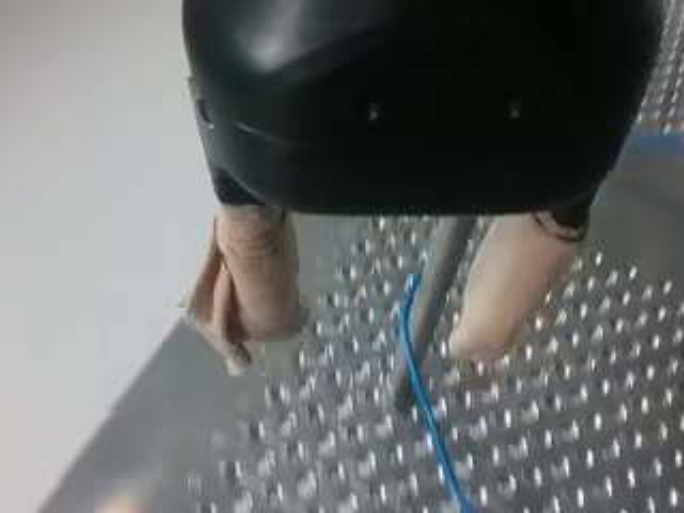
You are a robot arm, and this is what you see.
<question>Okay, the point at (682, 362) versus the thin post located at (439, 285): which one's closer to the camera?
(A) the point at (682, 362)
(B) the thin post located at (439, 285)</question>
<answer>(B)</answer>
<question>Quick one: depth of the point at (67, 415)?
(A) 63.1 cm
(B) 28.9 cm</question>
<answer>(B)</answer>
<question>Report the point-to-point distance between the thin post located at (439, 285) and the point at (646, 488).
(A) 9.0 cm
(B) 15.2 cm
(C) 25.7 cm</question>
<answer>(B)</answer>
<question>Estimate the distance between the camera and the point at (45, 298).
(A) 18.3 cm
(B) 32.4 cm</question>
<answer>(B)</answer>
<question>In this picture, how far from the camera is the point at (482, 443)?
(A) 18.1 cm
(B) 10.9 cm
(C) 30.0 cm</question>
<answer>(C)</answer>
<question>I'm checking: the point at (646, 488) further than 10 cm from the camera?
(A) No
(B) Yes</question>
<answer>(B)</answer>
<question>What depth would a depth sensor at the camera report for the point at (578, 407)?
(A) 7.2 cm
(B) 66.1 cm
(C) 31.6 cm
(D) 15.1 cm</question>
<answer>(C)</answer>
